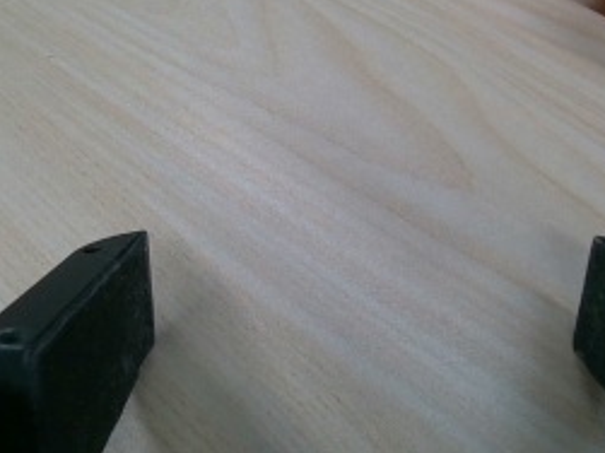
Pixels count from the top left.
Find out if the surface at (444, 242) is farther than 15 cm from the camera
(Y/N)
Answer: N
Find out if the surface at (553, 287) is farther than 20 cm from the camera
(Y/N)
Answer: N
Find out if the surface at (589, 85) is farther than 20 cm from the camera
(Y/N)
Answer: N
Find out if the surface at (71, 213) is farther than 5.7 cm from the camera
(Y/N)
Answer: Y
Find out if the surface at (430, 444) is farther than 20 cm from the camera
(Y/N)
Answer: N
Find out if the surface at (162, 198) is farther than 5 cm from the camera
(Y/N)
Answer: Y
